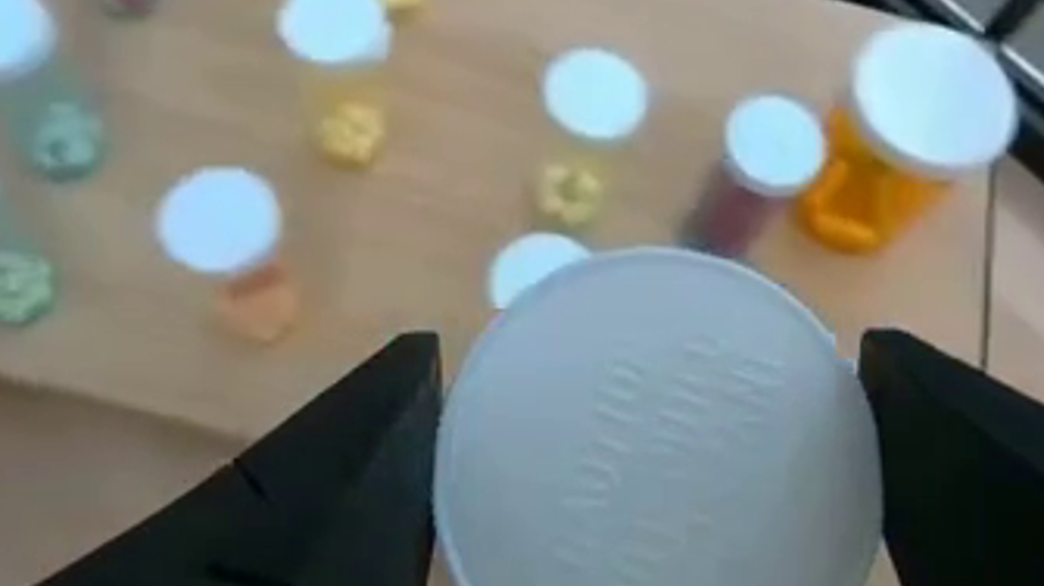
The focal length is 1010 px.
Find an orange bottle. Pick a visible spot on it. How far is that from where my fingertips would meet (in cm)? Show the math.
Where the fingertips would meet: at (674, 386), depth ~ 10.9 cm
Orange bottle: at (920, 123), depth ~ 25.8 cm
Ahead = object depth - fingertip depth = 25.8 - 10.9 = 14.9 cm
Right of the fingertips ~ 7.8 cm
Down from the fingertips ~ -4.2 cm
Straight-line distance = sqrt(ahead**2 + right**2 + down**2) = sqrt(14.9**2 + 7.8**2 + (-4.2)**2) = 17.3 cm
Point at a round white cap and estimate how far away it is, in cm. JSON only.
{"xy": [659, 497], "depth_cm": 9.5}
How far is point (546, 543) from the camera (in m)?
0.093
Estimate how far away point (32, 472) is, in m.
0.299
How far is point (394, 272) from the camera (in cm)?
29.2
